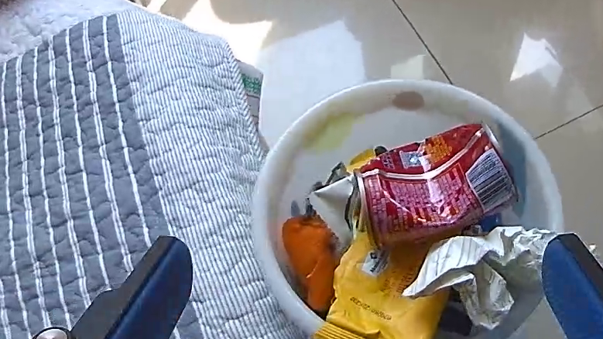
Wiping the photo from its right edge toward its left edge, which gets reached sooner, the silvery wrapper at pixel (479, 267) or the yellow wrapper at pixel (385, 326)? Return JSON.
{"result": "the silvery wrapper"}
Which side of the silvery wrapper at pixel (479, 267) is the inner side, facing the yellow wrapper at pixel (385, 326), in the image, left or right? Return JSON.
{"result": "left"}
